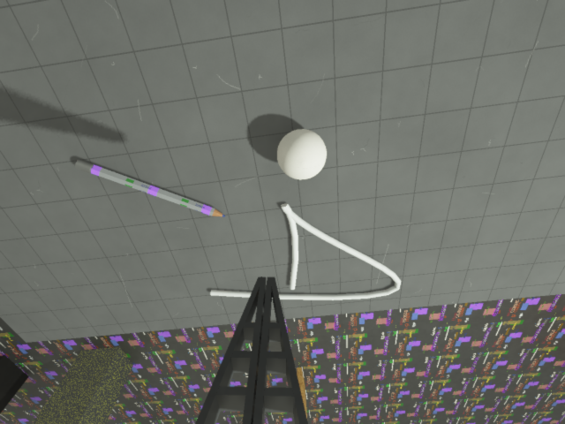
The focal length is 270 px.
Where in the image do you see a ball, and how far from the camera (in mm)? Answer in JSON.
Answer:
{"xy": [301, 154], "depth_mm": 198}

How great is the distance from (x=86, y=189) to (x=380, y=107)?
10.84 inches

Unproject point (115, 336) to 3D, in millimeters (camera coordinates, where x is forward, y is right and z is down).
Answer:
(1654, -1030, 763)

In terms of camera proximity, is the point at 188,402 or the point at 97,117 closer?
the point at 97,117

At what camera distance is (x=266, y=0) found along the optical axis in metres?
0.18

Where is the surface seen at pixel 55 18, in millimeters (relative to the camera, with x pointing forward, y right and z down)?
(187, -158, -134)

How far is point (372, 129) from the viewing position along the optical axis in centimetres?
22.7

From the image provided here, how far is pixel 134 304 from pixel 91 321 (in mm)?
72

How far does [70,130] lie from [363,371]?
2.15m

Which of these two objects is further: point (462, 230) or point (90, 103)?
point (462, 230)

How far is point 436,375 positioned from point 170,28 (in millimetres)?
2446

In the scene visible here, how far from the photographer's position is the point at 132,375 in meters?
1.88

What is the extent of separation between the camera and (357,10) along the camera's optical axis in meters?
0.18

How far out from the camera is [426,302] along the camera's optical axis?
33.7cm

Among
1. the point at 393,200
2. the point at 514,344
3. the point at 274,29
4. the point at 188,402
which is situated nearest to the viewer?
the point at 274,29

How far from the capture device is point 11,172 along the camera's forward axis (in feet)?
0.80

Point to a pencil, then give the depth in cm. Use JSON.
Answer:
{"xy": [146, 187], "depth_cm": 24.5}

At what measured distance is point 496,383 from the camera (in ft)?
6.45

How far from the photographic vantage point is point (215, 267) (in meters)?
0.30
